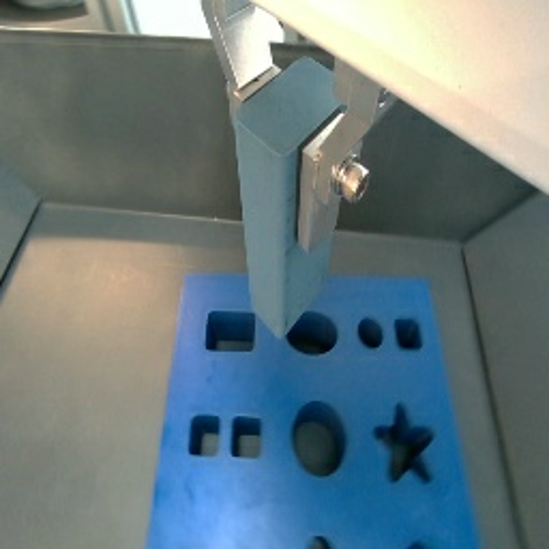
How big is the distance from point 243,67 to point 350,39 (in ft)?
0.188

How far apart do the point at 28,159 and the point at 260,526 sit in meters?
0.388

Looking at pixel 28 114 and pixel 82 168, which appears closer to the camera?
pixel 28 114

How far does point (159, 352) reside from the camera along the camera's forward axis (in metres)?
0.337

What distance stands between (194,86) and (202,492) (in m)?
0.274

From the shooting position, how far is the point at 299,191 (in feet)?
0.421

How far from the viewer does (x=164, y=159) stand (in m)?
0.374

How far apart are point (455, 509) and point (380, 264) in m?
0.196

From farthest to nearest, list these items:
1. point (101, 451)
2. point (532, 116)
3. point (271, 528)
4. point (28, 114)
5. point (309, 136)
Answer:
point (28, 114) → point (101, 451) → point (271, 528) → point (309, 136) → point (532, 116)

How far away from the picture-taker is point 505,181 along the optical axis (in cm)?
33.4

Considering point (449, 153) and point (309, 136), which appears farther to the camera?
point (449, 153)

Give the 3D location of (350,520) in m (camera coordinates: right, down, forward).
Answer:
(0.058, 0.130, 0.233)

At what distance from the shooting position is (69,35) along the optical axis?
0.309 meters

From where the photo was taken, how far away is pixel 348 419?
26.1 cm

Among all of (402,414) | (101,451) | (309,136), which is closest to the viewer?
(309,136)

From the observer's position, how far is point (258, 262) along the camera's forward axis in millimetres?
162

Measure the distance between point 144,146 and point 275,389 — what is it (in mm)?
245

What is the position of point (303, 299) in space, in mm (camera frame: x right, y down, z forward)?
(19, 10, 185)

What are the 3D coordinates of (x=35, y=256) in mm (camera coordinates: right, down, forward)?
(-271, -16, 386)

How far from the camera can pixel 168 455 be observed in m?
0.252

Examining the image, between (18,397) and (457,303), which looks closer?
(18,397)

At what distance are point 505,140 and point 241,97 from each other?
88mm

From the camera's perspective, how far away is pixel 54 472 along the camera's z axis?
0.957 ft
